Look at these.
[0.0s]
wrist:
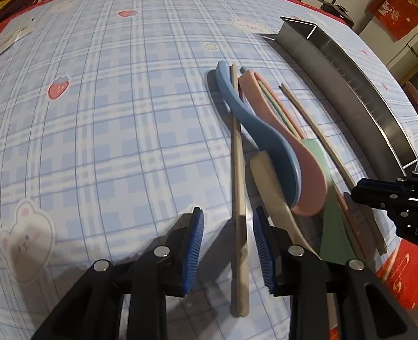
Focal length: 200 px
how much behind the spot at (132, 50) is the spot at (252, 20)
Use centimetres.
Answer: 8.6 cm
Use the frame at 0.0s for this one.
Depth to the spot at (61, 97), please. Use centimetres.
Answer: 14.2 cm
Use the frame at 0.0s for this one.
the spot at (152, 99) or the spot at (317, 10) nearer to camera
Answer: The spot at (152, 99)
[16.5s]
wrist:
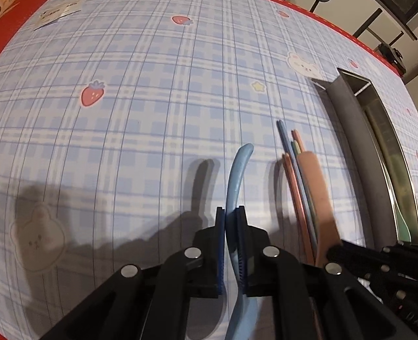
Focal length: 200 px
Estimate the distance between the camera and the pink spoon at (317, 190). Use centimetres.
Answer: 14.0 cm
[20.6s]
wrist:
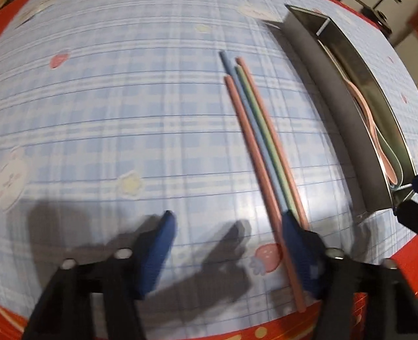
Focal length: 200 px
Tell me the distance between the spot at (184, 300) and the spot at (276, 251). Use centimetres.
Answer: 8.1 cm
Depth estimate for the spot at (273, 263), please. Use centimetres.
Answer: 14.3 cm
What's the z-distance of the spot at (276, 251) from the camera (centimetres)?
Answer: 14.6 cm
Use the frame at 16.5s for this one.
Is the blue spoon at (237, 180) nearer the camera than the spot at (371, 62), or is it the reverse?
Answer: The blue spoon at (237, 180)
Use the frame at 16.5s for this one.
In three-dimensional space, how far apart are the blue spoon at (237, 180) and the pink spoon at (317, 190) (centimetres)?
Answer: 6.9 cm
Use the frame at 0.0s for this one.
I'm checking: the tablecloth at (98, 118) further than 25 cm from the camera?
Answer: No
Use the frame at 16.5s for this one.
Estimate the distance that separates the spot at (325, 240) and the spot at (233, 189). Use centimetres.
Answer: 8.4 cm
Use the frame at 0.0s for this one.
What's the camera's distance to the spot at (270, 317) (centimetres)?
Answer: 11.2 cm
